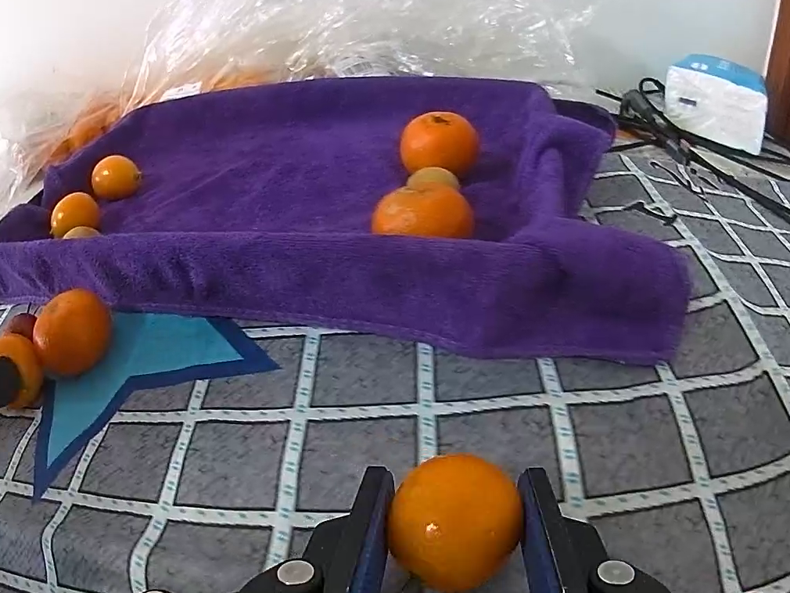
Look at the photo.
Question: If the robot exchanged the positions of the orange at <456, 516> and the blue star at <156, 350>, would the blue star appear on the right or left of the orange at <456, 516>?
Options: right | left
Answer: right

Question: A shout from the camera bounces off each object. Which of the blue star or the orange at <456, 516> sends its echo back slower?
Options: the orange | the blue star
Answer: the blue star

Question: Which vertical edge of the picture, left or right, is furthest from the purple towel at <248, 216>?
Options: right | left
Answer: right

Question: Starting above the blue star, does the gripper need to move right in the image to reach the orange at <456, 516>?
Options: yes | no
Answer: yes

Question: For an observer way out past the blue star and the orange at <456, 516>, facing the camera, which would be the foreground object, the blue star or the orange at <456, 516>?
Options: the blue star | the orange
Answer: the blue star

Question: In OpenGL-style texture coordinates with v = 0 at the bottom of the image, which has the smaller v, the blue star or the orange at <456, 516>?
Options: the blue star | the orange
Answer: the orange

